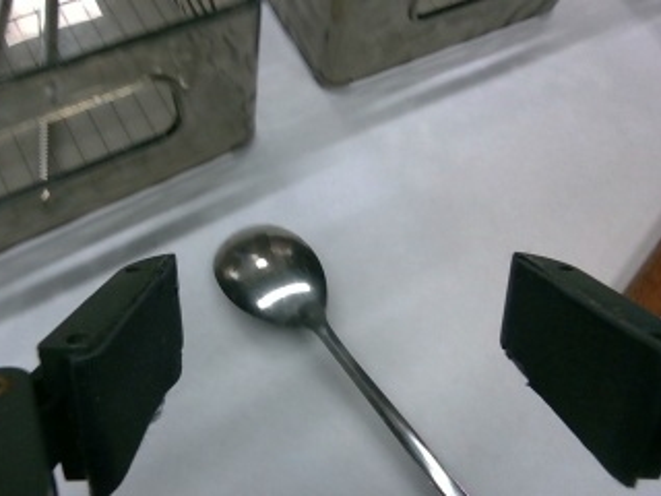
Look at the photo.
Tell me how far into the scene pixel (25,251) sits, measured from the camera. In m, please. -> The camera is 0.164 m from pixel (25,251).
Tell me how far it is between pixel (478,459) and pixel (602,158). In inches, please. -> Looks like 6.1 in.
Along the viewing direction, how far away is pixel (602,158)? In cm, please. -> Pixel (602,158) sits about 22.5 cm away.
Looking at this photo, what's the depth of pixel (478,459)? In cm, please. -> That's 16.6 cm.
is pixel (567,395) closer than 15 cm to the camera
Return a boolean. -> True
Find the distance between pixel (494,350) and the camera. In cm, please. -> That's 18.2 cm.
